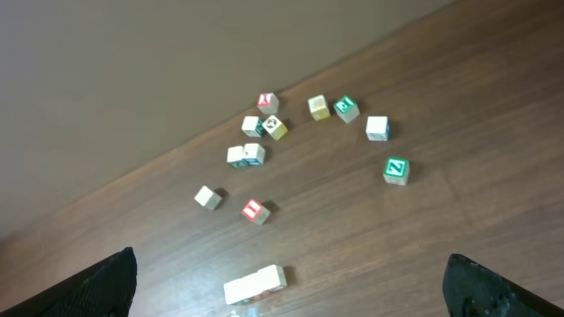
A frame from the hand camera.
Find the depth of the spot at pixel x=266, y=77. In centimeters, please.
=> 62.5 cm
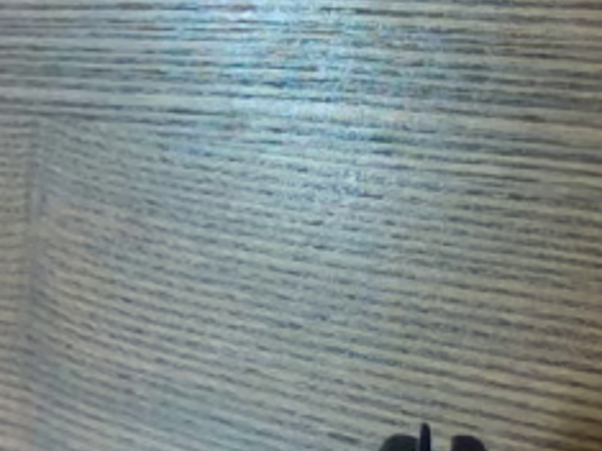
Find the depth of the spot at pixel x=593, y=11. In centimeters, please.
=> 10.8 cm
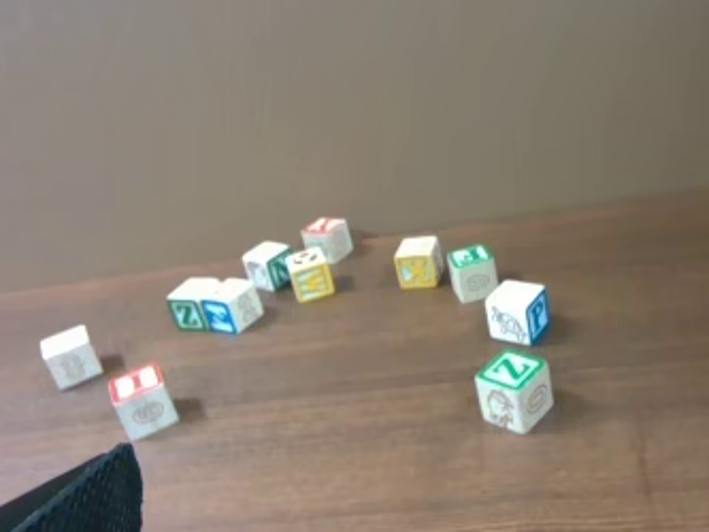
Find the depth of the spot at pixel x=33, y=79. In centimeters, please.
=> 63.9 cm
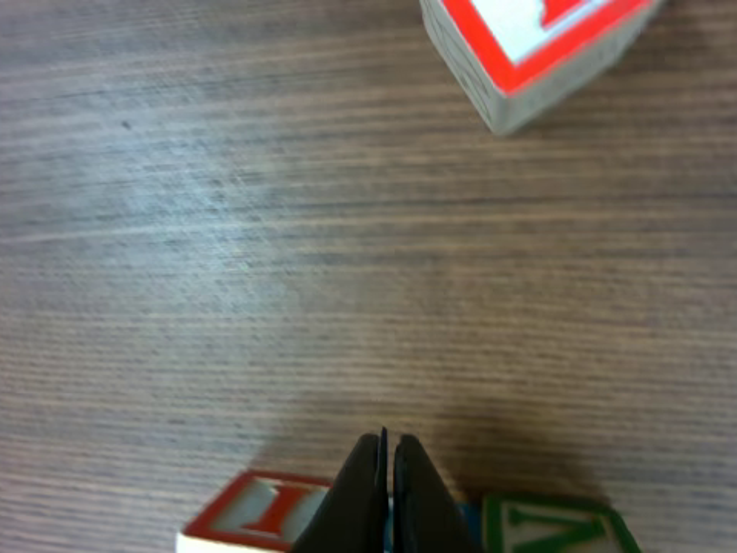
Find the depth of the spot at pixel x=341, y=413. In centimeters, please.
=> 12.2 cm
